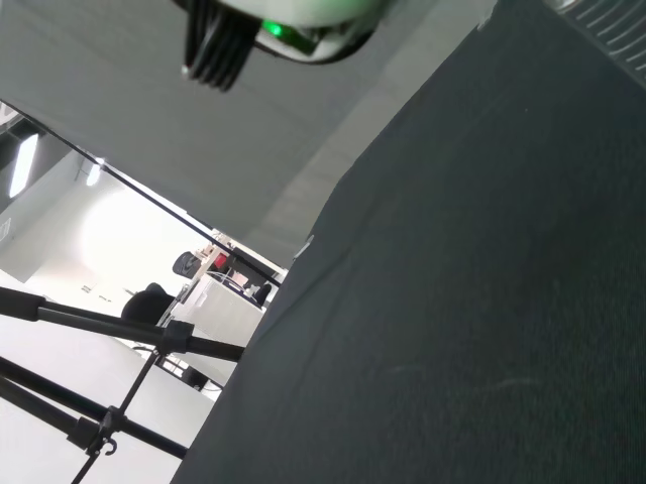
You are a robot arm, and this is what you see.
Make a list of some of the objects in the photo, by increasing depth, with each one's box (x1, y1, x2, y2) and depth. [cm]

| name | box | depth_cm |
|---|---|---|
| black tripod | [0, 287, 244, 484] | 80.7 |
| white desk | [0, 271, 213, 484] | 212.3 |
| white desk | [171, 275, 263, 386] | 256.2 |

